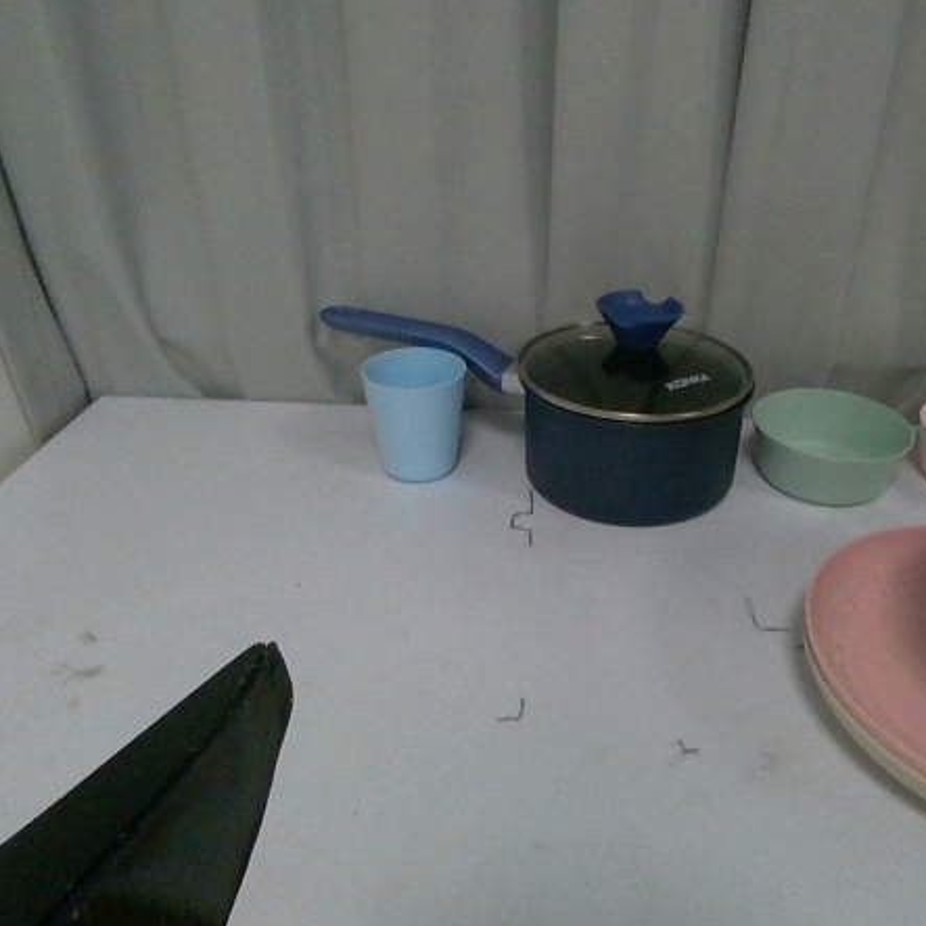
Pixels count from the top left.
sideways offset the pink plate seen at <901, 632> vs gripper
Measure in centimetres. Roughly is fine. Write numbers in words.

twenty centimetres to the right

